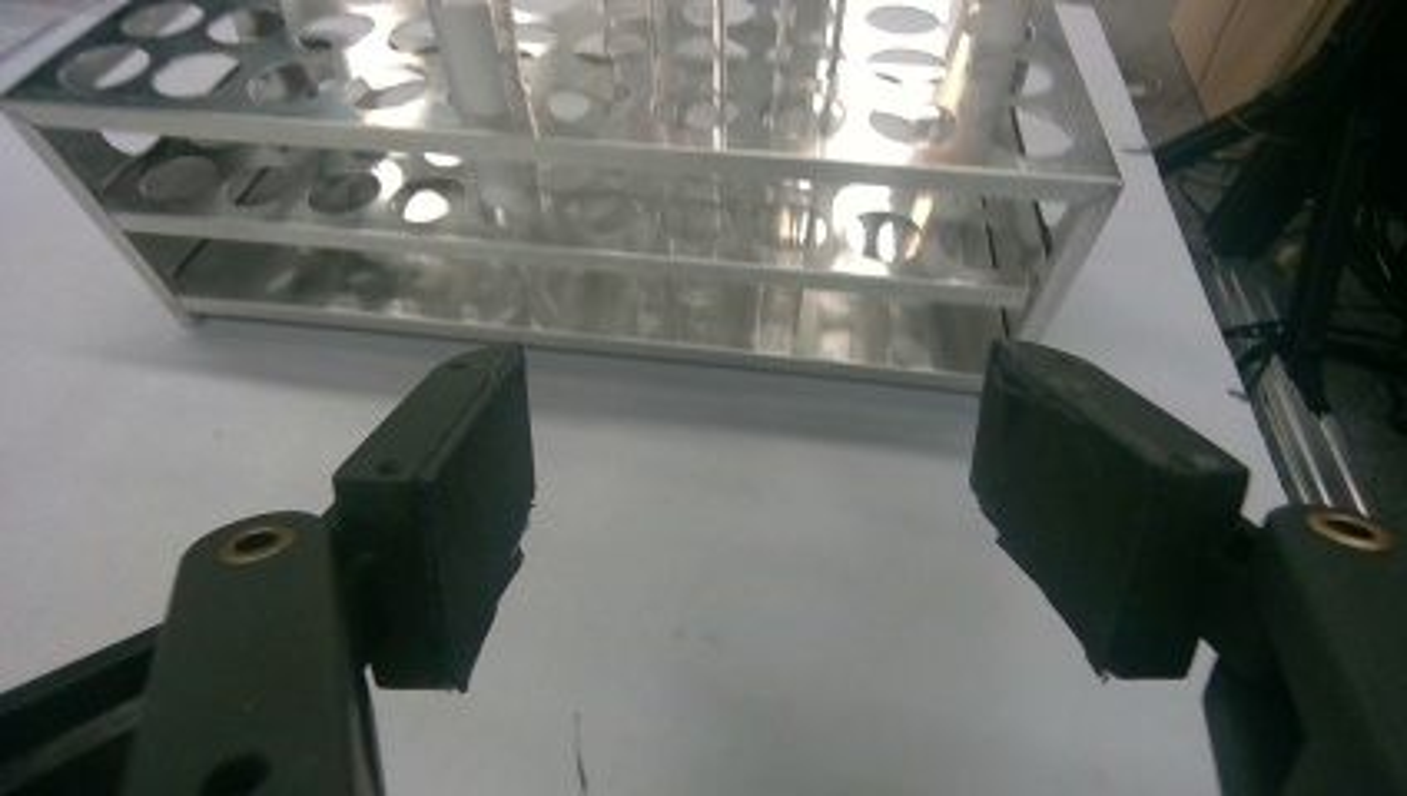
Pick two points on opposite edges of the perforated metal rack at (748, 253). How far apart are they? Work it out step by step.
True size ≈ 24.3 cm
Edge pixels: (74, 194), (1116, 194)
Size in pixels = 1116 - 74 = 1042 px
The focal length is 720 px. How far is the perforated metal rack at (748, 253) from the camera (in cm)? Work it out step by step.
Depth = focal length * true size / size in pixels = 720 * 24.3 / 1042 = 16.8 cm
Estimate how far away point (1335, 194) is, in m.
1.037
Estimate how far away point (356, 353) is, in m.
0.211
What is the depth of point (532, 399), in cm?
20.1
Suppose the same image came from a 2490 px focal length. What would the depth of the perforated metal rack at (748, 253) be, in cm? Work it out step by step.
Depth = focal length * true size / size in pixels = 2490 * 24.3 / 1042 = 58.1 cm
